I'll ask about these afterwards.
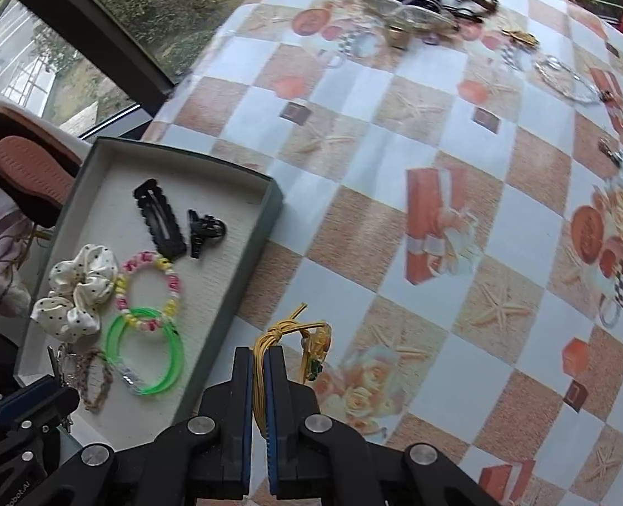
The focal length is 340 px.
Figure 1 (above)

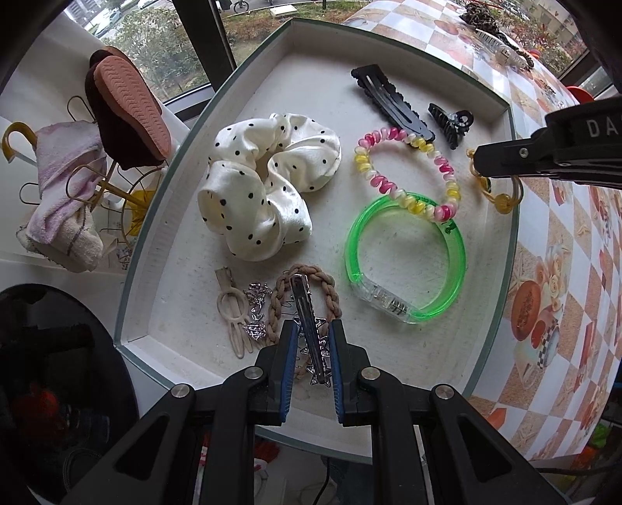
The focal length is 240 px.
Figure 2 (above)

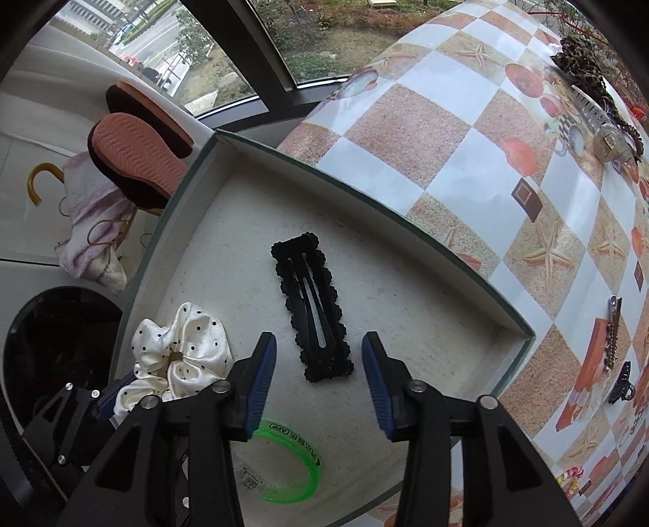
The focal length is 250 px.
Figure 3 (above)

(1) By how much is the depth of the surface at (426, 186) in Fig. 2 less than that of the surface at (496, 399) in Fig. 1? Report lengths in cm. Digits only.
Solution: 7.4
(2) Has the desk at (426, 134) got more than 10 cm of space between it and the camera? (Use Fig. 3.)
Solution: Yes
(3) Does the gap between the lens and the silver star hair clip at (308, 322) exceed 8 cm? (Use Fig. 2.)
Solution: Yes
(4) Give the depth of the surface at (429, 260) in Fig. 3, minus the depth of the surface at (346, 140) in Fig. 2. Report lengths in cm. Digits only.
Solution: -3.4
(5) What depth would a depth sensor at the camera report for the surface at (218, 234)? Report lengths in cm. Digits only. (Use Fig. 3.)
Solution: 16.1
